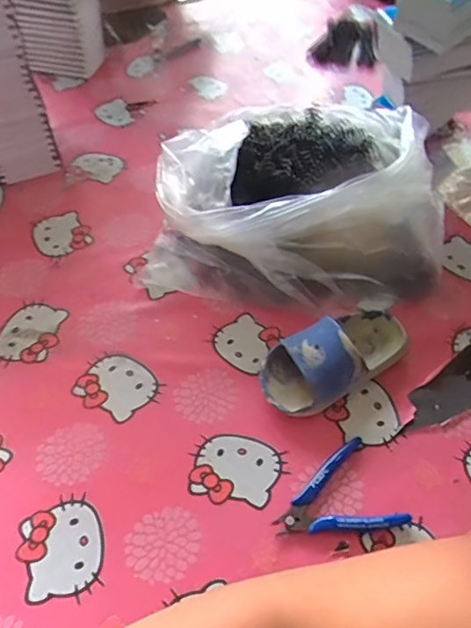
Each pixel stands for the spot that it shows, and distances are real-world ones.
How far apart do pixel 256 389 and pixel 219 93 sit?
0.61 meters

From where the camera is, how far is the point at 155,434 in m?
0.52

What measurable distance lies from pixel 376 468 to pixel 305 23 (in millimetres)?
940

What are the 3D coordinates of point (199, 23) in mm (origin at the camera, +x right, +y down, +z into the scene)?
(-78, -617, 1066)

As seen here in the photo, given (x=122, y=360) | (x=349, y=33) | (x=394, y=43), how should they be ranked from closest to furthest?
(x=122, y=360) → (x=394, y=43) → (x=349, y=33)

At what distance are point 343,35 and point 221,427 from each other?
34.51 inches

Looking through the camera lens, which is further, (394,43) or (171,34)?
(171,34)

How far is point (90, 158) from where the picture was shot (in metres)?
0.78

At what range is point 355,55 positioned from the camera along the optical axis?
99.2 centimetres

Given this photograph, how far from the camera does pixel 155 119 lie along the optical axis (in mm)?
863

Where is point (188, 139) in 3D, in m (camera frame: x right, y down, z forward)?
(-0.062, -0.229, 0.659)

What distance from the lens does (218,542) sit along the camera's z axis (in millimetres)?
458

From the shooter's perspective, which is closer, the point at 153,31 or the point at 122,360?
the point at 122,360

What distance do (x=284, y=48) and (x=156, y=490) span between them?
34.67 inches

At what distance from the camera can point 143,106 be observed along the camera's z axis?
2.850 feet

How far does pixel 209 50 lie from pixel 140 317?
0.68 m

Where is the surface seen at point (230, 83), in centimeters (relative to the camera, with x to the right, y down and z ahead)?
(-0.9, -42.6, 92.9)

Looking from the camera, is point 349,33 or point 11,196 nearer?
point 11,196

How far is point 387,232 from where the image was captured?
1.999 feet

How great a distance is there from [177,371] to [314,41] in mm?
781

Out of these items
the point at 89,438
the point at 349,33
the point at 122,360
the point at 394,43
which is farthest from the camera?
the point at 349,33

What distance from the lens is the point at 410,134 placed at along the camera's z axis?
26.15 inches

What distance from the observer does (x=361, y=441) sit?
51.0 centimetres
